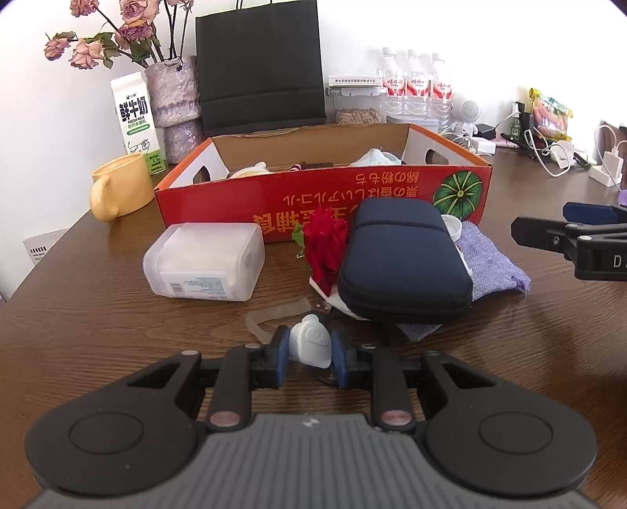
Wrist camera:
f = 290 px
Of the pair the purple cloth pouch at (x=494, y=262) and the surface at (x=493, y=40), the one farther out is the surface at (x=493, y=40).
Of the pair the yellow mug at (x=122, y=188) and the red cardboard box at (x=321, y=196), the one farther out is the yellow mug.
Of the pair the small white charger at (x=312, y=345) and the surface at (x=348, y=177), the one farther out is the surface at (x=348, y=177).
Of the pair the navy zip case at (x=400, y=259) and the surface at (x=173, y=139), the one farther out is the surface at (x=173, y=139).
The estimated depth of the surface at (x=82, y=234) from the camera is 348 mm.
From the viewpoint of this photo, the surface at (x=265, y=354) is 102 mm away.
